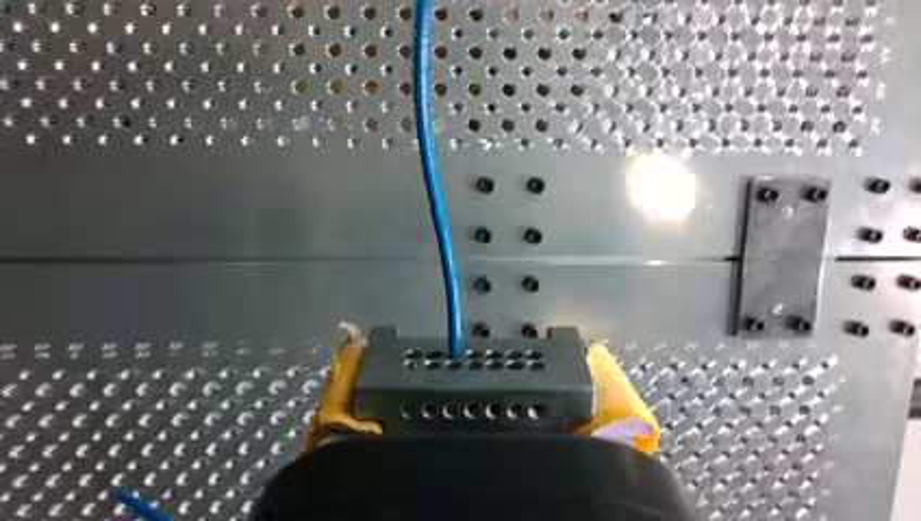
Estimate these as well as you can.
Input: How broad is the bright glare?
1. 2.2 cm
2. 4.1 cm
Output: 2. 4.1 cm
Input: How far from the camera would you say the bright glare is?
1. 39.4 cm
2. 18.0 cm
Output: 1. 39.4 cm
